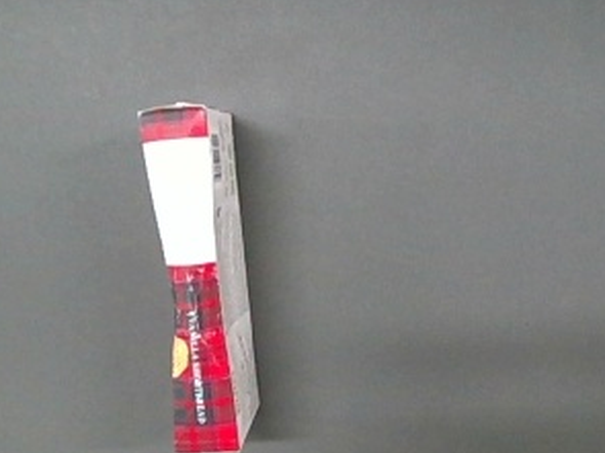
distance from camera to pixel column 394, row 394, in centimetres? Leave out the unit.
54.1

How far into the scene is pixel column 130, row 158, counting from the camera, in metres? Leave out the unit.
0.541

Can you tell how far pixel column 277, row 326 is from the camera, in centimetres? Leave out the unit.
54.1

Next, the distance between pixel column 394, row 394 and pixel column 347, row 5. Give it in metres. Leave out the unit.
0.260

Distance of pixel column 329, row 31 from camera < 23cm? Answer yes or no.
no

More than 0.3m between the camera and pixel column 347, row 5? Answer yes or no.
yes

